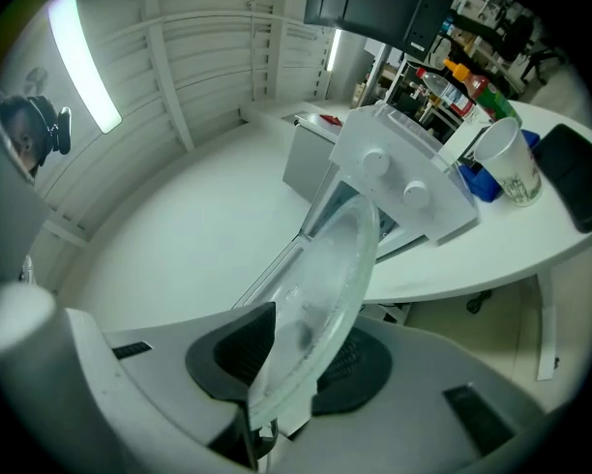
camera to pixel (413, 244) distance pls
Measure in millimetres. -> Depth: 294 mm.
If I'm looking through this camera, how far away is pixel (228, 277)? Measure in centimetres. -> Around 96.8 cm.
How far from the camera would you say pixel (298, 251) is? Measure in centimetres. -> That's 52.6 cm.
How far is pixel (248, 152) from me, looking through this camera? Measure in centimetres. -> It's roughly 154.7 cm from the lens.
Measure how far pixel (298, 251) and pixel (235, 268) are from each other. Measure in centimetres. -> Straight line: 67.1 cm.
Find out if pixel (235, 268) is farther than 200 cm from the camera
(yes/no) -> No
